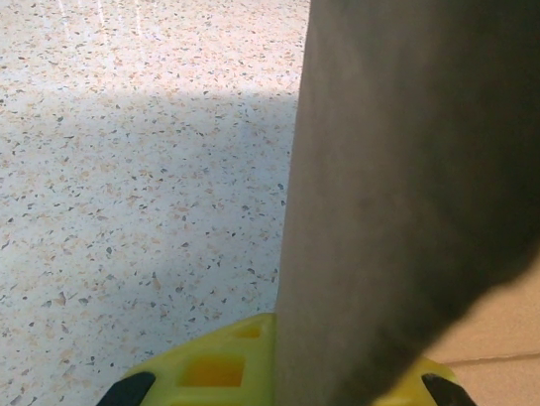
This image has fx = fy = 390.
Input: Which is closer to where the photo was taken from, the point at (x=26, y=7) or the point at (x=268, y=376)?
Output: point at (x=268, y=376)
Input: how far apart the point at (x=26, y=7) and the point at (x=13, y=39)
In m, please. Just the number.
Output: 0.041
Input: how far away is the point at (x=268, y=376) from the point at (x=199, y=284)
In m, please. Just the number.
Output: 0.130
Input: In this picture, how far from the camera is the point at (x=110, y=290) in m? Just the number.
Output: 0.180
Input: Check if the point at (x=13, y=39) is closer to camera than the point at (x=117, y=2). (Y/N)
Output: Y
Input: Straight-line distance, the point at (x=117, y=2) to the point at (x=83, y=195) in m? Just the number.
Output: 0.195
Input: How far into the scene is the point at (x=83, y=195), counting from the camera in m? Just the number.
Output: 0.205
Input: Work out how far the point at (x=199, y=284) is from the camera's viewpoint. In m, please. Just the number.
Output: 0.188
